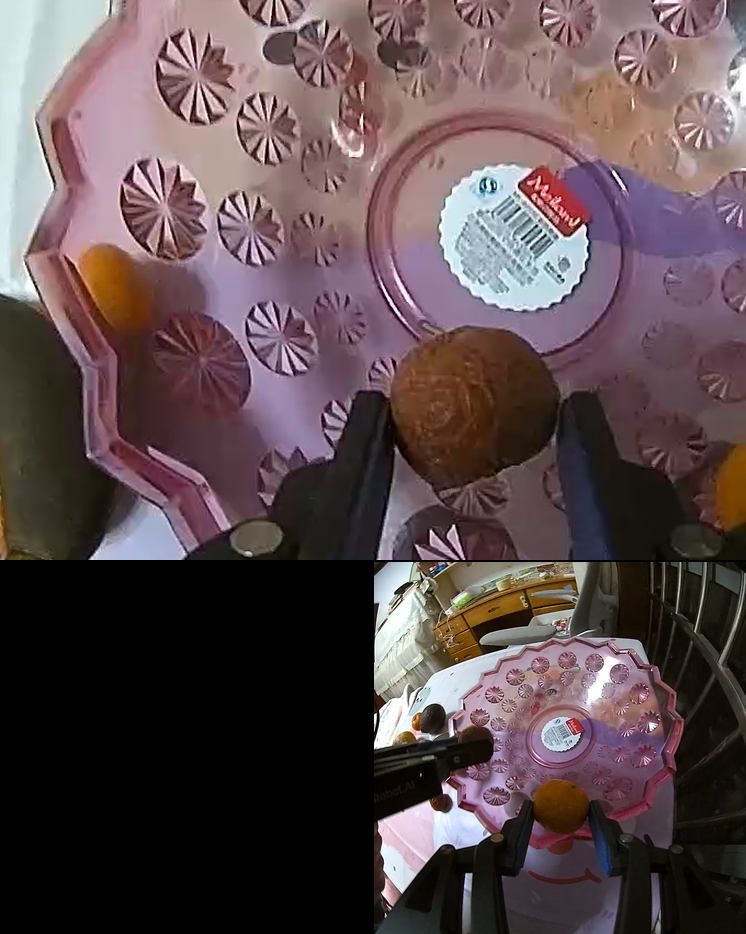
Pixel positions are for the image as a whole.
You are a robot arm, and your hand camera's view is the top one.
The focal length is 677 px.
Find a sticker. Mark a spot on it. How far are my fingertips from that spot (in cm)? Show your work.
Where the fingertips would meet: at (464, 421), depth ≈ 13.1 cm
Sticker: at (515, 232), depth ≈ 23.3 cm
Forward = object depth - fingertip depth = 23.3 - 13.1 = 10.2 cm
Right of the fingertips ≈ 1.7 cm
Down from the fingertips ≈ -3.9 cm
Straight-line distance = √(forward² + right² + down²) = √(10.2² + 1.7² + (-3.9)²) = 11.1 cm
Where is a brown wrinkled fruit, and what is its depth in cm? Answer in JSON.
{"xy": [473, 420], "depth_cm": 10.5}
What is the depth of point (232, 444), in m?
0.14
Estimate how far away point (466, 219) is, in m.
0.23
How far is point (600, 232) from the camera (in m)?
0.24
